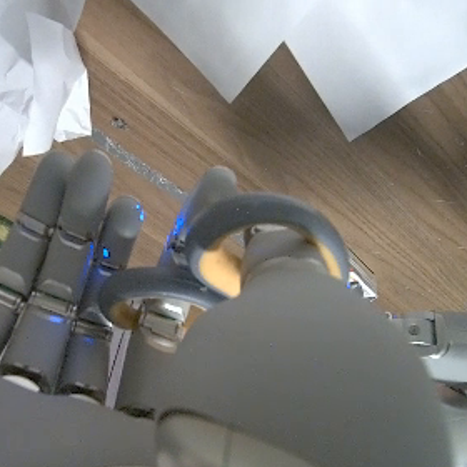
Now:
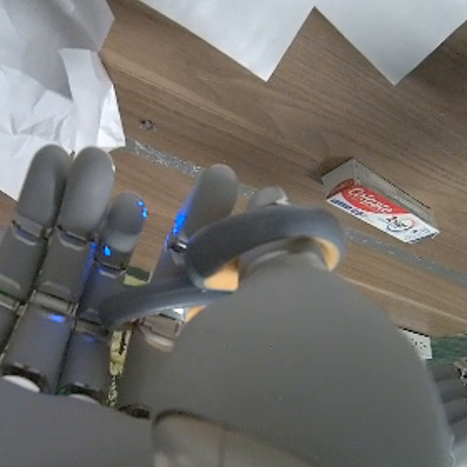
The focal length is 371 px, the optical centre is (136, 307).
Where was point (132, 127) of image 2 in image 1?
[104, 121]
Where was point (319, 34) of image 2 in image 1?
[288, 73]
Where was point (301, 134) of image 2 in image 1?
[264, 170]
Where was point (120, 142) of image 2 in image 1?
[86, 131]
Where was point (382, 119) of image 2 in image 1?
[339, 174]
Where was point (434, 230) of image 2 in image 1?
[373, 295]
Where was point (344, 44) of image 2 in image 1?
[311, 91]
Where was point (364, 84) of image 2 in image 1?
[325, 135]
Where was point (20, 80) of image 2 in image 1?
out of view
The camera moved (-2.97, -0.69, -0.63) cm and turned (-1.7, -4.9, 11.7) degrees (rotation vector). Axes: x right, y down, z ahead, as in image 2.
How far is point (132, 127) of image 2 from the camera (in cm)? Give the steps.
Match in image 1: (104, 121)
Lens distortion: small, but non-square pixels can throw off triangulation
Estimated depth: about 35.2 cm
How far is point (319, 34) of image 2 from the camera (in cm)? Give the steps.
Match in image 1: (288, 73)
Lens distortion: small, but non-square pixels can throw off triangulation
Estimated depth: about 25.4 cm
